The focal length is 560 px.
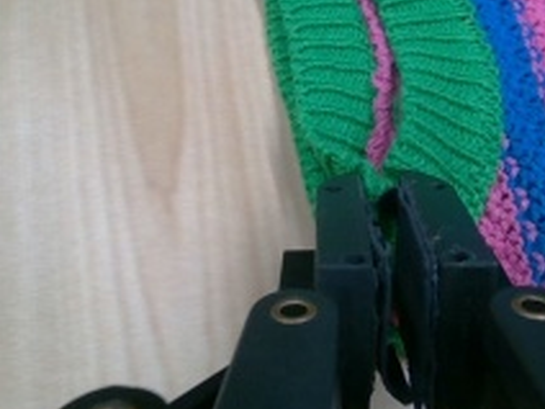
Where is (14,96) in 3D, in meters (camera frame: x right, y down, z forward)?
(-0.056, -0.024, 0.129)

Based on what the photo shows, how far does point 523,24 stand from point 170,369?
103 mm

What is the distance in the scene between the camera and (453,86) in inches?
4.15

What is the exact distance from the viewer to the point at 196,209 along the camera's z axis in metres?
0.12

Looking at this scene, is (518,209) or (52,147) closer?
(518,209)

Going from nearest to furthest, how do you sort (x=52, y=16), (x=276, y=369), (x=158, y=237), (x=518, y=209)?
(x=276, y=369) < (x=518, y=209) < (x=158, y=237) < (x=52, y=16)

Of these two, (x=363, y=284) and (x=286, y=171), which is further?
(x=286, y=171)

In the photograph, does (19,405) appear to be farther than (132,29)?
No

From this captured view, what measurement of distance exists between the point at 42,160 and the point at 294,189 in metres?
0.05

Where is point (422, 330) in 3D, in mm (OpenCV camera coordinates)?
(21, 17, 76)

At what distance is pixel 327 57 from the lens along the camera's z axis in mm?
113

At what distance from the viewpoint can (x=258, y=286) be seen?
114 millimetres

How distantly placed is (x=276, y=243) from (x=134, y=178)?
0.03m

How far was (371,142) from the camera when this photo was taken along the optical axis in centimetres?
10.3

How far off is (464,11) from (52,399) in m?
0.11

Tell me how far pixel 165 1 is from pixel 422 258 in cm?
10.0

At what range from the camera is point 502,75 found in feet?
0.36

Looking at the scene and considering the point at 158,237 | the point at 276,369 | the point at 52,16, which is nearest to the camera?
the point at 276,369

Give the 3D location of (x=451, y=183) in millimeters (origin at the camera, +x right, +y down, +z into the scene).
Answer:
(32, -4, 96)

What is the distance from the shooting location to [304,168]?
4.27 inches

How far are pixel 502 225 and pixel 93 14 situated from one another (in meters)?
0.11

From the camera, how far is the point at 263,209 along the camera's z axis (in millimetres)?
120

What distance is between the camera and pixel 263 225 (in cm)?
11.9
